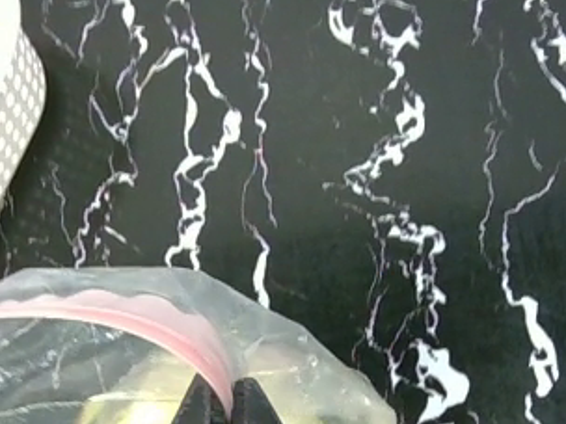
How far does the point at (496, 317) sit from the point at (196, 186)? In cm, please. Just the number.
18.9
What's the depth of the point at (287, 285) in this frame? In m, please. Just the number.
0.419
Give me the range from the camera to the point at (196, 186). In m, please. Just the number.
0.447
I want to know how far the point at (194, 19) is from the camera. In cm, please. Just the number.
48.1
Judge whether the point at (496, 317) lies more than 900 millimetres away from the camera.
Nope.
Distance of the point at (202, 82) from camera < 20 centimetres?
Nope.
